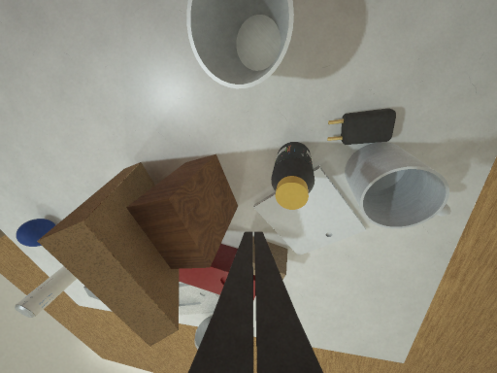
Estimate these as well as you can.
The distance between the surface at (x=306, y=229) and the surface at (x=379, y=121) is 17.9 cm.
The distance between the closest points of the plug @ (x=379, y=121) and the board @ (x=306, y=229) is 3.7 cm.
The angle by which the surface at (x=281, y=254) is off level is 90 degrees.
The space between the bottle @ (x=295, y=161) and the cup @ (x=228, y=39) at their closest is 7.7 cm.
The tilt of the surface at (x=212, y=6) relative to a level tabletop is 82 degrees.
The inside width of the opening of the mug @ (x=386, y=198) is 6.6 cm.
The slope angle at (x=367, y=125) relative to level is 0 degrees.
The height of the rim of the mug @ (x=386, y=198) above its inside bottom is 7.1 cm.
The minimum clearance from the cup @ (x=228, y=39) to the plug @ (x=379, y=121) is 8.4 cm.
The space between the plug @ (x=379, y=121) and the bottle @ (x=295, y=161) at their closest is 2.5 cm.
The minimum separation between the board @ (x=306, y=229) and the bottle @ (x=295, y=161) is 0.6 cm.
